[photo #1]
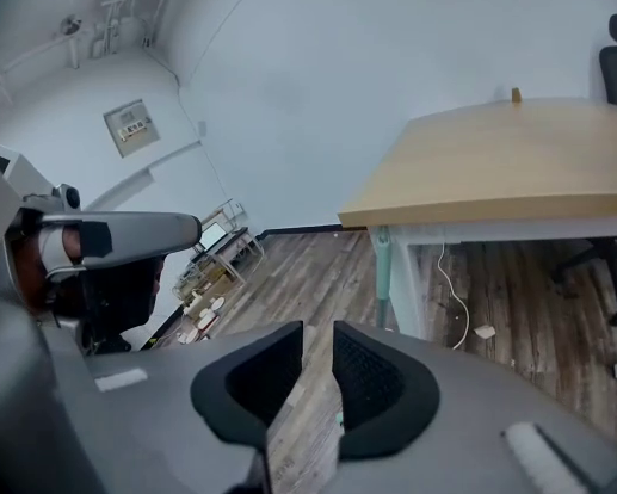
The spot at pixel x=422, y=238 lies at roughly 0.7 feet from the camera.
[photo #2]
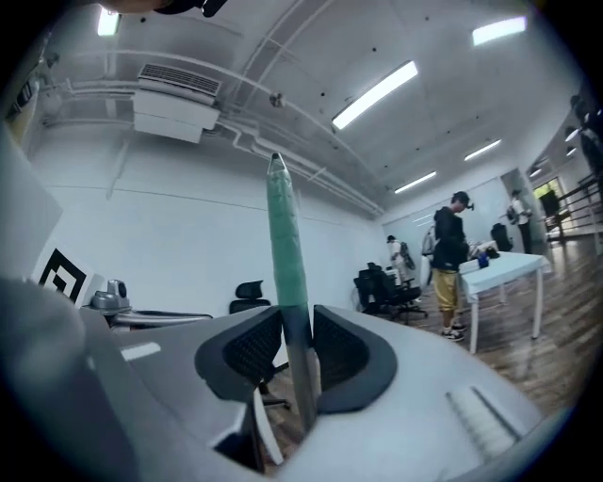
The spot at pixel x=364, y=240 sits 12.8 feet from the camera.
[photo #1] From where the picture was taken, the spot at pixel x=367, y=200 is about 0.8 feet away.
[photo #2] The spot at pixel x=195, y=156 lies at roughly 5.0 feet from the camera.
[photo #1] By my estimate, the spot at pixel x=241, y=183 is 6.3 feet from the camera.
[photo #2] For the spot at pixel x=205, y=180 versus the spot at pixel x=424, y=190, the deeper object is the spot at pixel x=424, y=190.
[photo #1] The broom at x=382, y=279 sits 0.8 feet from the camera.
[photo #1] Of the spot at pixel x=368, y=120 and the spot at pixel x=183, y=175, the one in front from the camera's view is the spot at pixel x=368, y=120.
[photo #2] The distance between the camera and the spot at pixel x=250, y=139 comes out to 5.5 feet.
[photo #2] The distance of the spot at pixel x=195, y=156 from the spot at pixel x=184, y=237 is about 3.7 feet.
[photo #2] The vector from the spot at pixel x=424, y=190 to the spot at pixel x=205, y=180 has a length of 18.2 feet.
